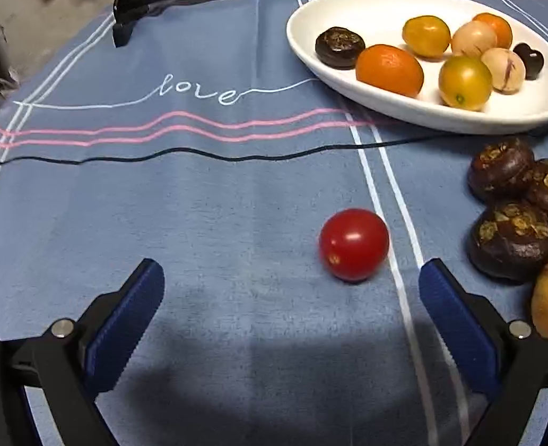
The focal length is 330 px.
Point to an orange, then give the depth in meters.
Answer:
[389,70], 0.168 meters

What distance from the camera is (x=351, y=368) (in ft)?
0.389

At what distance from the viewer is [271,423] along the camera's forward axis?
0.108 meters

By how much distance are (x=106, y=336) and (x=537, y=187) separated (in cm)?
19.9

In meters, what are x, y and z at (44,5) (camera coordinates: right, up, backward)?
(-0.916, 0.777, -0.812)

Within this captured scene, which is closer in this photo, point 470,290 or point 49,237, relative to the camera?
point 470,290

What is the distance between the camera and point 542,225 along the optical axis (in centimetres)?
11.1

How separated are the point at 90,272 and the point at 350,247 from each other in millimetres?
131

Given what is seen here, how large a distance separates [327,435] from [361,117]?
0.595ft

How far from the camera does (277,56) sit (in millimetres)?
257

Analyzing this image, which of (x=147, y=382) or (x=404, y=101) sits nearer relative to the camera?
(x=147, y=382)

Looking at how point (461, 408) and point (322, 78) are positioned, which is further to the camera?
point (322, 78)

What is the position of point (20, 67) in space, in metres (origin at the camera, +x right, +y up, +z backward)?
(-0.901, 0.486, -0.783)

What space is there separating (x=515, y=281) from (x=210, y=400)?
0.146 meters

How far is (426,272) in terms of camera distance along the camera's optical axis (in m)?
0.108

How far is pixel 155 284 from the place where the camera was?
0.109m

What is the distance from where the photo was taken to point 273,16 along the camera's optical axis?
1.036ft

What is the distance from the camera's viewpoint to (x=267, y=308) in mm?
137

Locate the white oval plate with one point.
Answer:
(528, 112)

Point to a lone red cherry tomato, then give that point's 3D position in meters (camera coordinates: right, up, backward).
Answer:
(354, 245), at (0.032, -0.009, -0.126)
